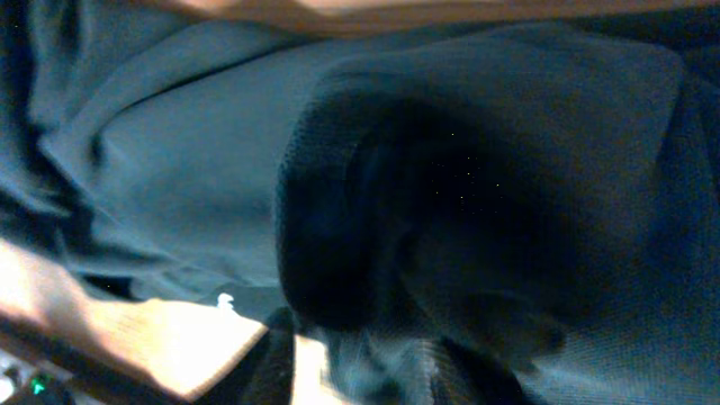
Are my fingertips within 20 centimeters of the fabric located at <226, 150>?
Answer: yes
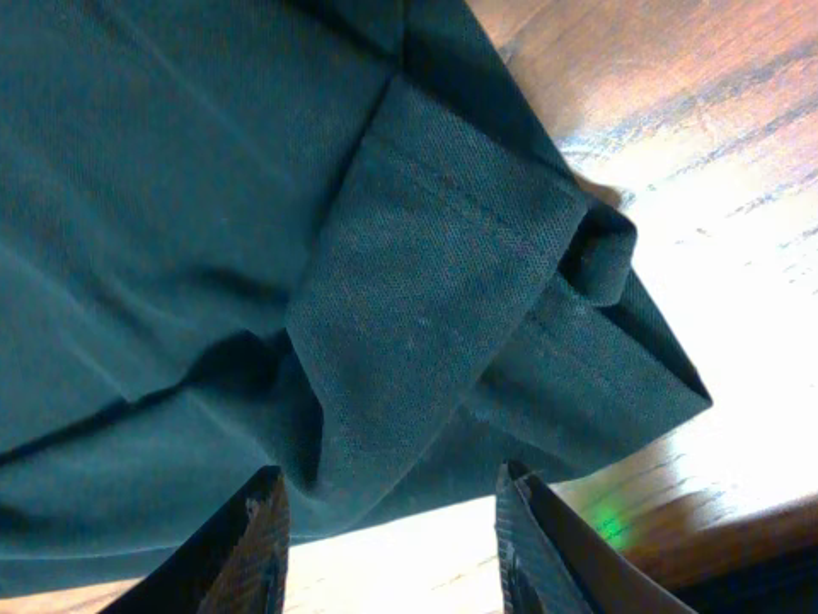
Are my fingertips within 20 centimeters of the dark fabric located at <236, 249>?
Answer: yes
